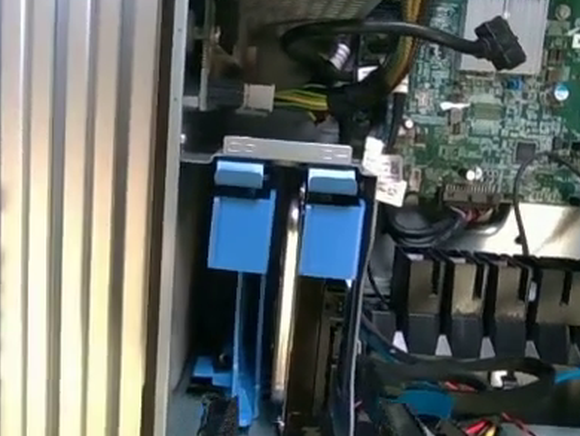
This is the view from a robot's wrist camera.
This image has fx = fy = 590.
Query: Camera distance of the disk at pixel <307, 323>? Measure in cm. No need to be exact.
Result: 22 cm.
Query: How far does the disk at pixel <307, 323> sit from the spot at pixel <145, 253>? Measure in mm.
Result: 183 mm.
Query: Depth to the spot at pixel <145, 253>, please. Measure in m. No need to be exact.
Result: 0.37 m.
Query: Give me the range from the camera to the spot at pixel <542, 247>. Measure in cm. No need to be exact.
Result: 37 cm.
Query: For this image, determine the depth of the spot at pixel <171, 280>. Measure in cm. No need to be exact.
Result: 20 cm.
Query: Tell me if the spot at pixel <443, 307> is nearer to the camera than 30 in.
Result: Yep.
